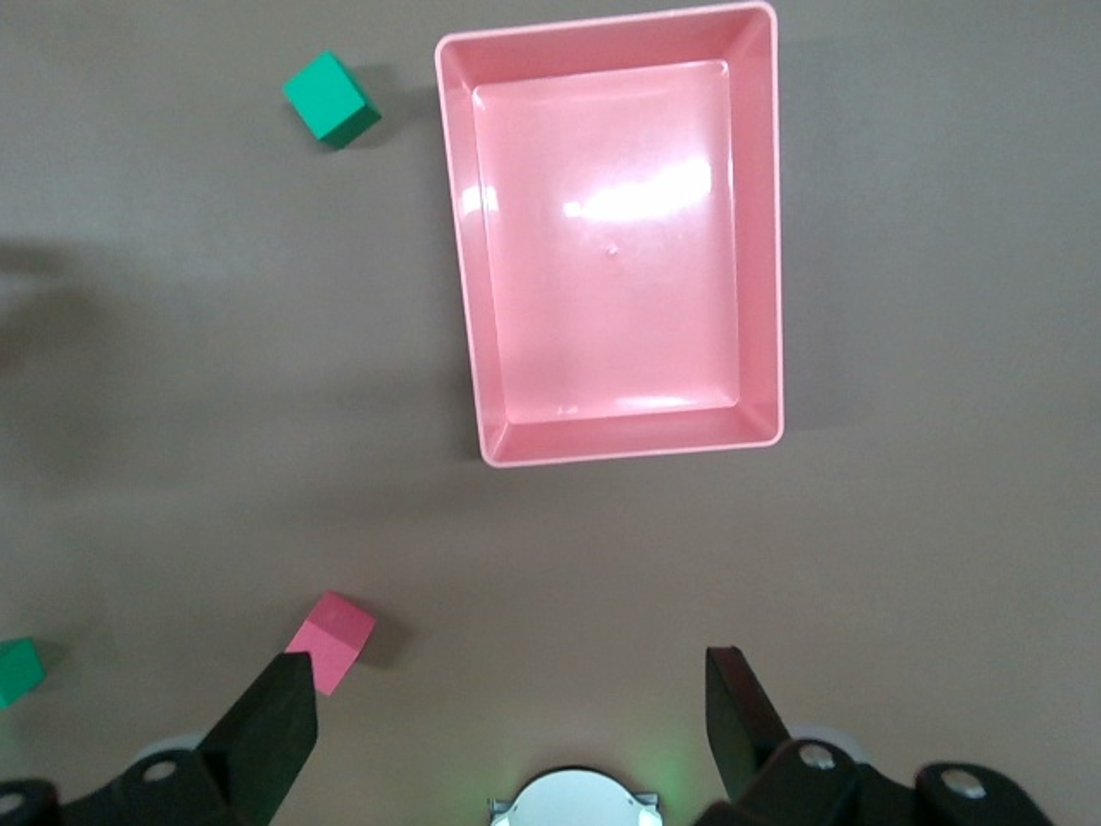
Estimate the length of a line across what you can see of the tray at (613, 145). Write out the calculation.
True size ≈ 24.3 cm
Edge pixels: (458, 251), (778, 222)
Apparent size = √((778 − 458)² + (251 − 222)²) = 321 px
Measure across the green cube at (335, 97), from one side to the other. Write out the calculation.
True size ≈ 5.1 cm
Edge pixels: (305, 121), (356, 82)
Apparent size = √((356 − 305)² + (121 − 82)²) = 64 px
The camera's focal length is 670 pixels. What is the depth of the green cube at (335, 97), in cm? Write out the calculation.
Depth = focal length × true size ÷ apparent size = 670 × 5.1 ÷ 64 = 53.4 cm
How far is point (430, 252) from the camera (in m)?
0.596
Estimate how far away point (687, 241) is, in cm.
58.3
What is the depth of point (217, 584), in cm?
68.6
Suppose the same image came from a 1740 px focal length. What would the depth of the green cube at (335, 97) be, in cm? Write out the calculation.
Depth = focal length × true size ÷ apparent size = 1740 × 5.1 ÷ 64 = 138.7 cm
